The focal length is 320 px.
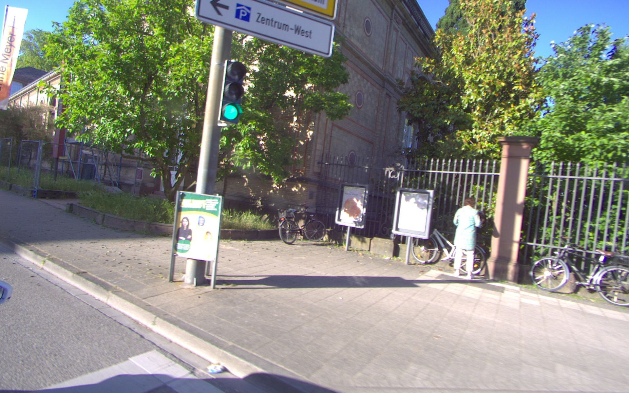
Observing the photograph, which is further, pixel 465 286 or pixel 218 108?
pixel 465 286

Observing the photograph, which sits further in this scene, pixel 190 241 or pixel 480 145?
pixel 480 145

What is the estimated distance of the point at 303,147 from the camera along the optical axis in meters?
10.2

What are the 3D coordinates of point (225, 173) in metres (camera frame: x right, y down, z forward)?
(-2.77, -0.94, 9.86)

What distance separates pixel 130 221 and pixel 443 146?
8.95 m

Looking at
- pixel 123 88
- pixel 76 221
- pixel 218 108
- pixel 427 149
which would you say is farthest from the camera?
pixel 427 149

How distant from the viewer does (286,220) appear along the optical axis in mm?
8748

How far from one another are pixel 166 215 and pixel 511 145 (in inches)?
332

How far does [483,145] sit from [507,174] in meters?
2.02

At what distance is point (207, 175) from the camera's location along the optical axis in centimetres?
456

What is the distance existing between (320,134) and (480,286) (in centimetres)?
623

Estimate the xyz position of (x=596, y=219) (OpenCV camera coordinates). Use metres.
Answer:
(6.77, 0.33, 7.81)

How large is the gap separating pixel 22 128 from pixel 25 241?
21326 mm

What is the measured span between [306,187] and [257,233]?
2125 mm

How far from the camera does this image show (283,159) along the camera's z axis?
836cm

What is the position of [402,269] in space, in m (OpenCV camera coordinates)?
(1.96, 1.40, 7.30)

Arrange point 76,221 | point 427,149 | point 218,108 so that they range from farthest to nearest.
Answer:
1. point 427,149
2. point 76,221
3. point 218,108

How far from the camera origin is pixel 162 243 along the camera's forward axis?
7.08 meters

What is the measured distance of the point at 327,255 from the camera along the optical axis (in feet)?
25.8

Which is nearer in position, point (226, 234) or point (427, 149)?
point (226, 234)

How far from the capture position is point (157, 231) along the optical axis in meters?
7.88

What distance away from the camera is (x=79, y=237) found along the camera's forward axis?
22.3 feet

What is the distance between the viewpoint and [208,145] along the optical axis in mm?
4542
